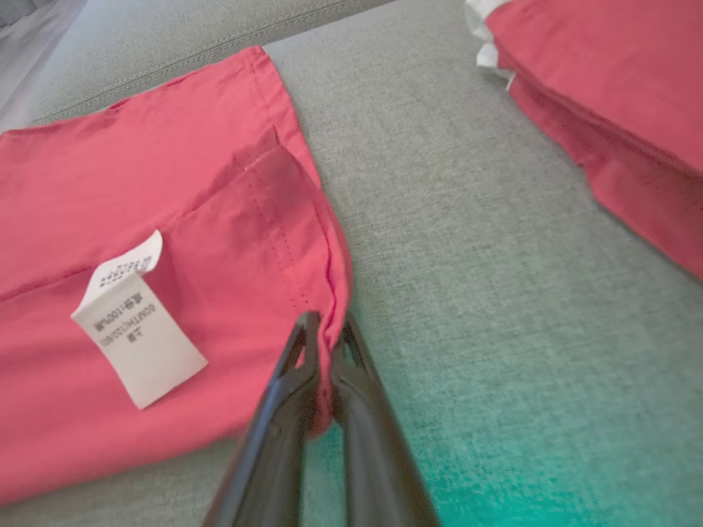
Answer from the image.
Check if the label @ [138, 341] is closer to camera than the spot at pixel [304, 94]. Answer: yes
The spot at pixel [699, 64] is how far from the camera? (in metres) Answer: Approximately 0.097 m.
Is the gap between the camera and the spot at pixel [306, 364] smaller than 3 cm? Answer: no
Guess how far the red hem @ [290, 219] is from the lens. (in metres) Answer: I'd say 0.128 m.
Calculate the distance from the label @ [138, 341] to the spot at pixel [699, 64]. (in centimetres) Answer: Around 16.6 cm.
